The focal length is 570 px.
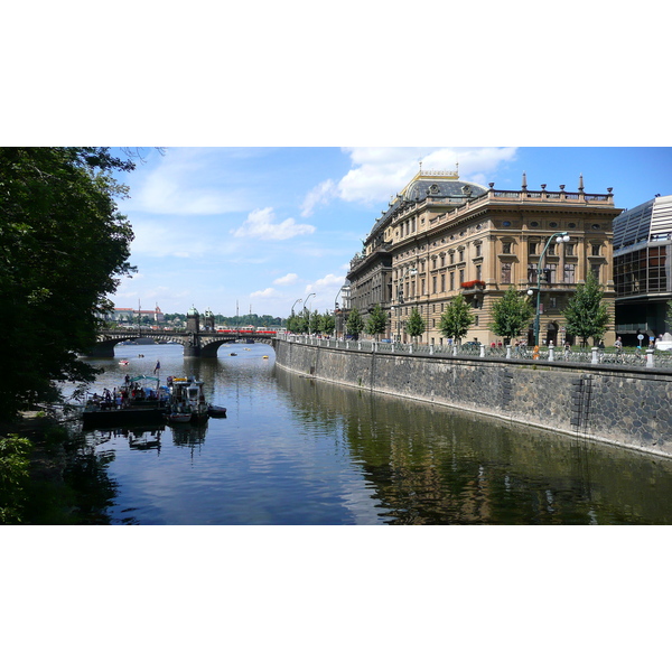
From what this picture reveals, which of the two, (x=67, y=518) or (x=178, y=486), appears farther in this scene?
(x=178, y=486)

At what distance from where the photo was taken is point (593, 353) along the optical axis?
29812mm

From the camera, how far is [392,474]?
80.8ft

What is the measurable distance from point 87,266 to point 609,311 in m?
53.4

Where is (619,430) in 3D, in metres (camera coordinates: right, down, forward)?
(13.28, 4.43, 26.72)

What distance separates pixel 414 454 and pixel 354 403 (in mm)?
20322

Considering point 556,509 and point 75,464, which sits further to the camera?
point 75,464

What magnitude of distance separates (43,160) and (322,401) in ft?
123

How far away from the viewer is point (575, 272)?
59.1 m

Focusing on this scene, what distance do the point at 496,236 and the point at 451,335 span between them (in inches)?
487

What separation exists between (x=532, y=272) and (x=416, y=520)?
46125 mm

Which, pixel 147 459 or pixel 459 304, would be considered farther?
pixel 459 304

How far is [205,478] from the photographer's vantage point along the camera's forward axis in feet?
79.5

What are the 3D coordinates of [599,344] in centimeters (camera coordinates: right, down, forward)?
(2398, 76, 5194)

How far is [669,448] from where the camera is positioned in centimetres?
2375

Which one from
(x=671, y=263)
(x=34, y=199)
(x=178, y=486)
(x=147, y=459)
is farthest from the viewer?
(x=671, y=263)

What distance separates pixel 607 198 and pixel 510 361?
32212 millimetres

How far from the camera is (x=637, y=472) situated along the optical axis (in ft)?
74.8

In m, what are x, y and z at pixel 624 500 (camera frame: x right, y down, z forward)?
(10.20, 5.80, 20.20)

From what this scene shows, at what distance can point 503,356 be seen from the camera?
37688 millimetres

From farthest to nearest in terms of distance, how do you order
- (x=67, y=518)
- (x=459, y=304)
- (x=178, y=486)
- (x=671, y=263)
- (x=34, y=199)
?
(x=671, y=263) → (x=459, y=304) → (x=178, y=486) → (x=67, y=518) → (x=34, y=199)

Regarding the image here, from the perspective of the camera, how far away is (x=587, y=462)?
24984 millimetres

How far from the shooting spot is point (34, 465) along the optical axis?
22734 millimetres
